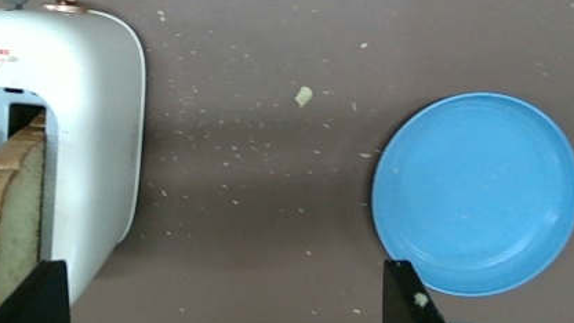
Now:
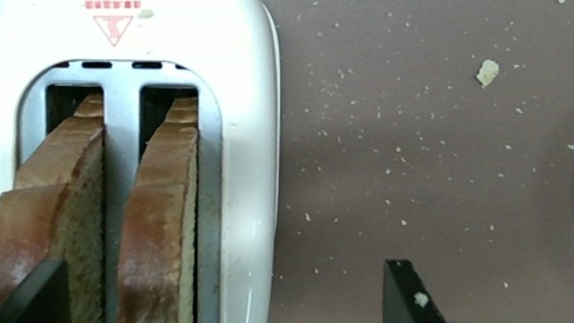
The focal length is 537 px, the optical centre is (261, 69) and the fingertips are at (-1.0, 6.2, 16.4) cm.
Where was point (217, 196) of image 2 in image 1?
[53, 176]
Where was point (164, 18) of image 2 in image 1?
[25, 62]
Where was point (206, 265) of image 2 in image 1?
[46, 219]
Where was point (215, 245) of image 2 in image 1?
[52, 206]
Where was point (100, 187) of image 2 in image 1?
out of view
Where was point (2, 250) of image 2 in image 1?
out of view
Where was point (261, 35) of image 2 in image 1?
[90, 76]
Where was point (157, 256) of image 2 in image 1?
out of view
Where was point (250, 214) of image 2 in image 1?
[75, 187]
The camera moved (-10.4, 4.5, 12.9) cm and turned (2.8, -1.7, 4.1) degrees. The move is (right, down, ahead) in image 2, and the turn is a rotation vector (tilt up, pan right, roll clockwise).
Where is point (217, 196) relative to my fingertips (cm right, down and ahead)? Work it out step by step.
In image 1: (53, 176)
Lens distortion: small
With the camera's turn undone = (53, 176) rotated by (-2.8, 1.7, -4.1) degrees = (78, 216)
Shift in x = 78 − 217 = -139 px
Pixels from centre = 78 − 261 = -183 px
Depth = (focal length × move right − pixels from centre × move ahead) / shift = (537 × (-10.4) − (-183) × 12.9) / (-139) = (-5584.8 − (-2360.7)) / (-139) = -3224.1 / (-139) = 23.2 cm
Right of the camera = (x − centre x) × depth / focal length = (217 − 261) × 23.2 / 537 = -1.9 cm
Down from the camera = (y − centre y) × depth / focal length = (196 − 69) × 23.2 / 537 = 5.5 cm
Offset = (right, down, depth) − fingertips = (-1.9, 5.5, 23.2) − (-1.0, 6.2, 16.4) = (-0.9, -0.7, 6.8) cm
Between the fingers? no
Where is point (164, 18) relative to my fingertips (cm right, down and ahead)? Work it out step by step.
In image 1: (25, 62)
Lens distortion: small
With the camera's turn undone = (25, 62) rotated by (-2.8, 1.7, -4.1) degrees = (45, 104)
Shift in x = 45 − 164 = -119 px
Pixels from centre = 45 − 261 = -216 px
Depth = (focal length × move right − pixels from centre × move ahead) / shift = (537 × (-10.4) − (-216) × 12.9) / (-119) = (-5584.8 − (-2786.4)) / (-119) = -2798.4 / (-119) = 23.5 cm
Right of the camera = (x − centre x) × depth / focal length = (164 − 261) × 23.5 / 537 = -4.2 cm
Down from the camera = (y − centre y) × depth / focal length = (18 − 69) × 23.5 / 537 = -2.2 cm
Offset = (right, down, depth) − fingertips = (-4.2, -2.2, 23.5) − (-1.0, 6.2, 16.4) = (-3.2, -8.4, 7.1) cm
Between the fingers? no
